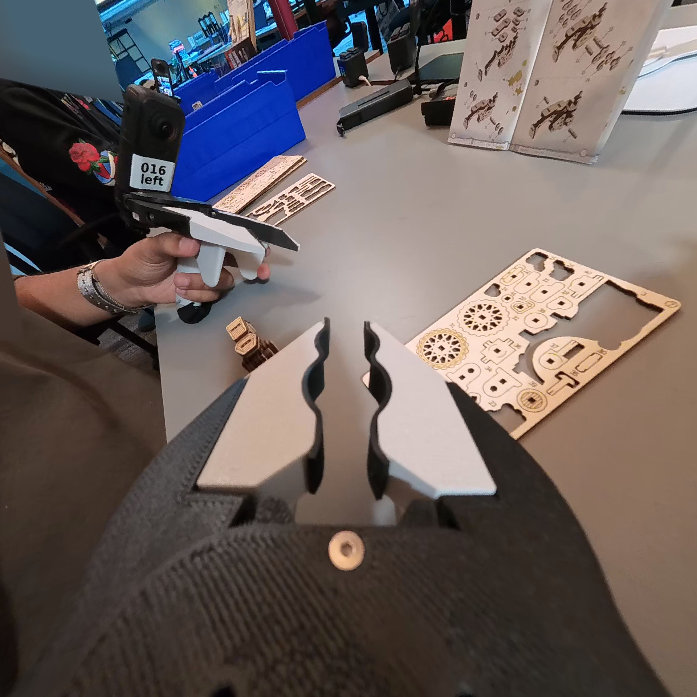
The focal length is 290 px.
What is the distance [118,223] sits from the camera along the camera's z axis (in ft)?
3.299

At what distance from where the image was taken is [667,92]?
271mm

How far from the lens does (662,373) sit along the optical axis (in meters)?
0.150

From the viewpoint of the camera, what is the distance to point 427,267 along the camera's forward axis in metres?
0.255

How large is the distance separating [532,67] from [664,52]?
159 millimetres

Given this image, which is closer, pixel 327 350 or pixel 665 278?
pixel 327 350

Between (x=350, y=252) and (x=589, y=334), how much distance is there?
0.217m

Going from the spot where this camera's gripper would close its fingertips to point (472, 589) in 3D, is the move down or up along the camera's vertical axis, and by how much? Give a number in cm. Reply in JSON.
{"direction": "down", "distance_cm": 5.2}

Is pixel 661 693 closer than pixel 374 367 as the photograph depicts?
Yes

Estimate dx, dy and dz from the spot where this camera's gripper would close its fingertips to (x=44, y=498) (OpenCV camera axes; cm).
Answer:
(-20.8, 11.7, 4.8)

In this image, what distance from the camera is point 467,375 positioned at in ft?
0.603

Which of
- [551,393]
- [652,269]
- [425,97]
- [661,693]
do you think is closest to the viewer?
[661,693]

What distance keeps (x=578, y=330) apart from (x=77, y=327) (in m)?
0.489

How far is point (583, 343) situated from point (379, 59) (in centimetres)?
94.6

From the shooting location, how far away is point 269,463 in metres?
0.068

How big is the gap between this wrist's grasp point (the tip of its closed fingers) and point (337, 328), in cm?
9.9

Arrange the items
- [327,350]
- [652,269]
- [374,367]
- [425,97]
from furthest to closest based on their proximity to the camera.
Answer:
[425,97]
[652,269]
[327,350]
[374,367]

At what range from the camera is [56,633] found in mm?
169

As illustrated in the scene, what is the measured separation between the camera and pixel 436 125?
1.354 feet

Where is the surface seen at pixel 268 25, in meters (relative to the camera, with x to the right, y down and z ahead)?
(-0.965, -3.889, 3.526)

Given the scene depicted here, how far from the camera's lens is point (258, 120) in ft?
1.737

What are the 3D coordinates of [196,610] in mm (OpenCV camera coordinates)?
(-22, 39, 43)

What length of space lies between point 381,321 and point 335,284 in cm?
7.5

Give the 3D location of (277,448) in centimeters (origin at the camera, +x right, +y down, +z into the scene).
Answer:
(-1.8, 2.4, 7.2)

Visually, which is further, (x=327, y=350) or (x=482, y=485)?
(x=327, y=350)

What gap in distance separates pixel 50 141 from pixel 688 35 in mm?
1283

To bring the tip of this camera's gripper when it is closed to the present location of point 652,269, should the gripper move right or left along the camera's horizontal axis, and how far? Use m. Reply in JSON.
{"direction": "right", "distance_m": 0.190}
